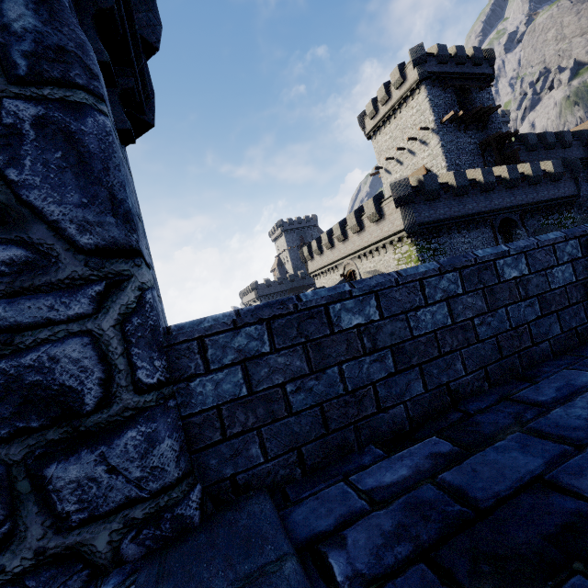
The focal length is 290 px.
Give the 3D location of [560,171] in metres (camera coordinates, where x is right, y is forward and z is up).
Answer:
(24.27, 26.73, 11.15)

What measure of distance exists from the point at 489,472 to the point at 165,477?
1.49 m

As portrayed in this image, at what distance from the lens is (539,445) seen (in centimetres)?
144

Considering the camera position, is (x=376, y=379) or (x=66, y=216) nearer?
(x=66, y=216)

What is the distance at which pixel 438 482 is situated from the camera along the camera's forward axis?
1.40m

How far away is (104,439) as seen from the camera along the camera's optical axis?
1.30 meters

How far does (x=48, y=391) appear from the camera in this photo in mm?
1256

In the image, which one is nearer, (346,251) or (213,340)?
(213,340)

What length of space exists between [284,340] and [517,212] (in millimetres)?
31968

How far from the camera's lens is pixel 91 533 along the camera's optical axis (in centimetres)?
125

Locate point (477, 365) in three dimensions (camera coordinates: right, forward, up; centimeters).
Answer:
(135, 216, -52)

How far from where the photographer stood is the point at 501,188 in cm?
2475

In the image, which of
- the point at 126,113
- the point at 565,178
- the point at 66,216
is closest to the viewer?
the point at 66,216

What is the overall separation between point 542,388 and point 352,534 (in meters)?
1.67

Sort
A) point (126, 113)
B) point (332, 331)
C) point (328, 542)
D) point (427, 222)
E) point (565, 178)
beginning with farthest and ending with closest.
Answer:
point (565, 178) → point (427, 222) → point (126, 113) → point (332, 331) → point (328, 542)

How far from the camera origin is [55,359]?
1276 millimetres

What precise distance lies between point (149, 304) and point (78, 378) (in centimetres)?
43

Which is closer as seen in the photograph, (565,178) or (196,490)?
(196,490)

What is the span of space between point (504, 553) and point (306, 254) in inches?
1502

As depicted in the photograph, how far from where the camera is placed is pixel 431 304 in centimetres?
209

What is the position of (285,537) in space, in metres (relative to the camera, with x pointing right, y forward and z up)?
(-0.04, 1.22, -1.01)

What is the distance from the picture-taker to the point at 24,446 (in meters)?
1.21

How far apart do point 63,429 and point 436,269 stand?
234 cm
